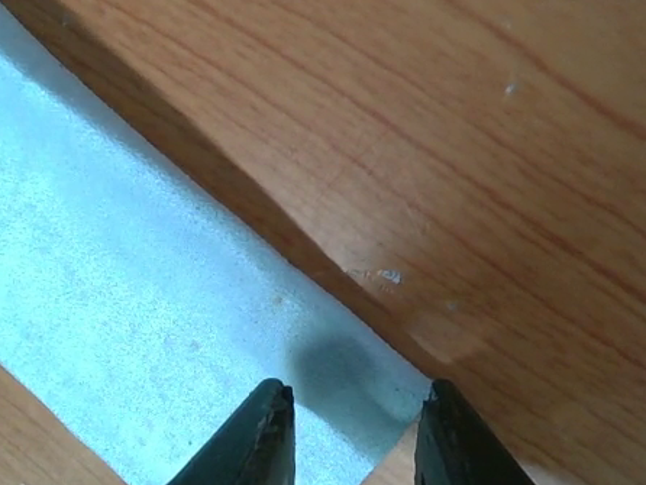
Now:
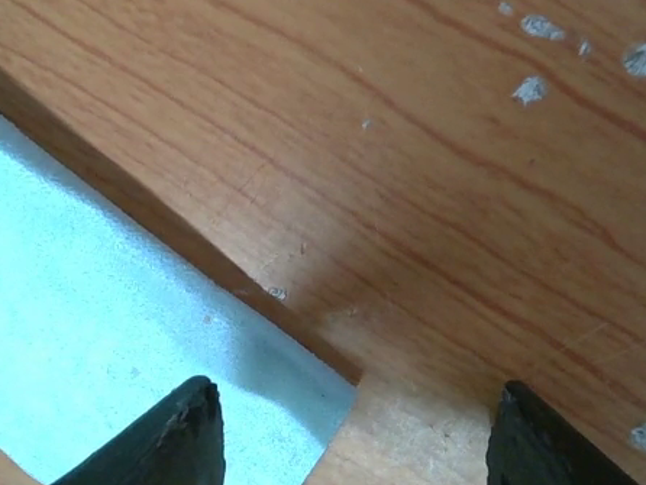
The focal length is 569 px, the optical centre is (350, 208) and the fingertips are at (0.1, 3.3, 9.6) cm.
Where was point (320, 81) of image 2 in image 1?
[459, 39]
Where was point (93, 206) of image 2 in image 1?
[160, 171]
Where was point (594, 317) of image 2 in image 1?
out of view
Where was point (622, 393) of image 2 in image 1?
out of view
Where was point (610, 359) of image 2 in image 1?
out of view
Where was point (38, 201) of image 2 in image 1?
[100, 162]
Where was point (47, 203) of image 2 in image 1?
[109, 164]
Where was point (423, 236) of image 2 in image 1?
[569, 218]
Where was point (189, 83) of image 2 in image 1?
[304, 39]
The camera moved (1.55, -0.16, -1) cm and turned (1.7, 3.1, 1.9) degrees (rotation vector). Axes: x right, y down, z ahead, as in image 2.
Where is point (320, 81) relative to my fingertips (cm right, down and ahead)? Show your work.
Same point in image 1: (459, 39)
Lens distortion: small
With the camera's turn undone = (459, 39) rotated by (-1.7, -3.1, -1.9) degrees = (421, 56)
Disparity in x = 421 − 320 = 101 px
Pixels from centre = 421 − 350 = 71 px
Depth = (focal length × move right − pixels from centre × move ahead) ÷ disparity = (569 × 1.55 − 71 × (-1)) ÷ 101 = (881.95 − (-71)) ÷ 101 = 952.95 ÷ 101 = 9.4 cm
Right of the camera = (x − centre x) × depth ÷ focal length = (320 − 350) × 9.4 ÷ 569 = -0.5 cm
Down from the camera = (y − centre y) × depth ÷ focal length = (81 − 208) × 9.4 ÷ 569 = -2.1 cm
Offset = (right, down, depth) − fingertips = (-0.5, -2.1, 9.4) − (0.1, 3.3, 9.6) = (-0.6, -5.4, -0.2) cm
Between the fingers? no
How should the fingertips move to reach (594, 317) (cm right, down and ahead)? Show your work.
Same point in image 1: out of view, so can't triangulate
Estimated depth ≈ 9.0 cm
Right of the camera = (x − centre x) × depth ÷ focal length = (594 − 350) × 9.0 ÷ 569 = 3.9 cm
Down from the camera = (y − centre y) × depth ÷ focal length = (317 − 208) × 9.0 ÷ 569 = 1.7 cm
Offset = (right, down, depth) − fingertips = (3.9, 1.7, 9.0) − (0.1, 3.3, 9.6) = (3.8, -1.6, -0.6) cm
Between the fingers? maybe
